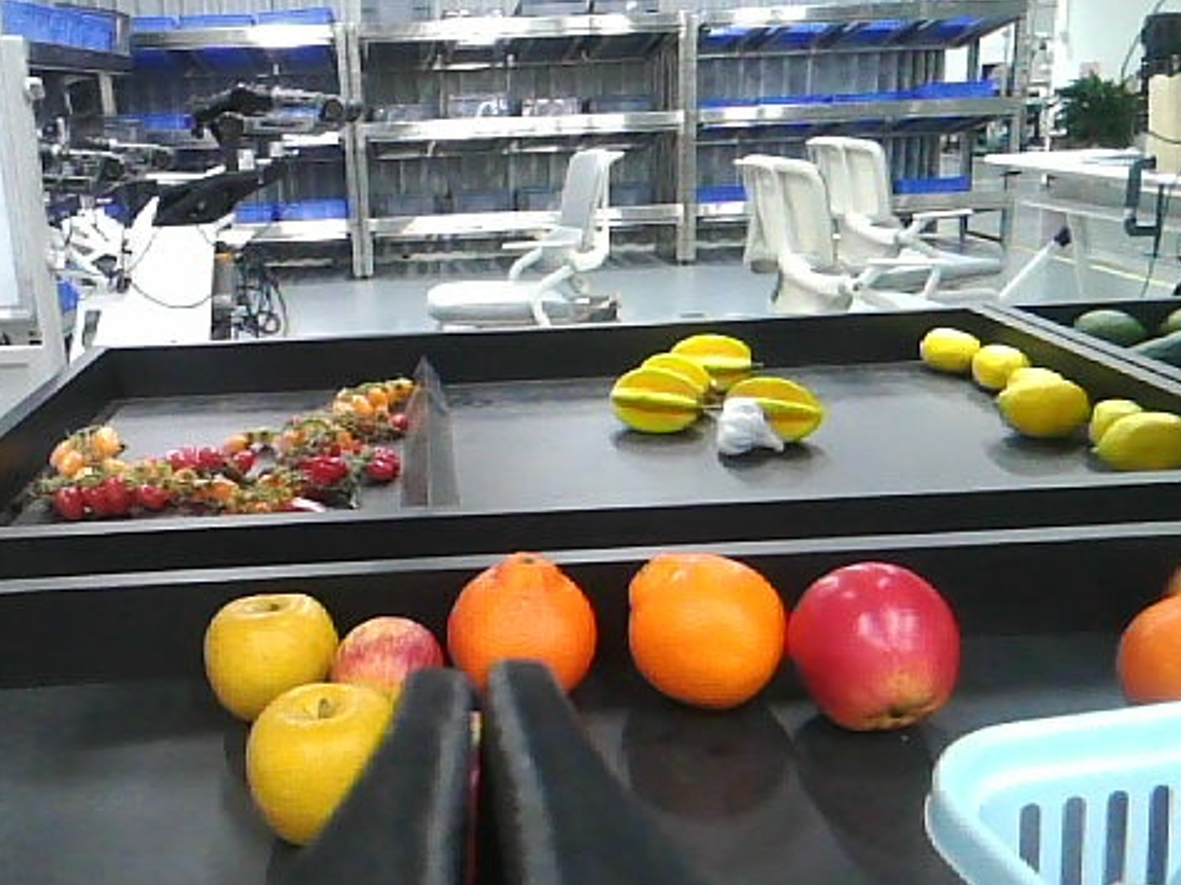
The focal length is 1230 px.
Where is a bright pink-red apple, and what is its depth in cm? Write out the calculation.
Location: (876, 645)
Edges: (835, 569), (918, 722)
Apparent size = sqrt((918 - 835)^2 + (722 - 569)^2) = 174 px
Real size: about 9.5 cm
Distance from the camera = focal length * real size / apparent size = 1230 * 9.5 / 174 = 67.2 cm
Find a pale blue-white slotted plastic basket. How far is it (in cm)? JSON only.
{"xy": [1100, 866], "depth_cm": 42.3}
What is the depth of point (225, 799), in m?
0.669
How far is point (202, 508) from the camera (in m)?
1.138
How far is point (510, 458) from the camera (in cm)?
127.0
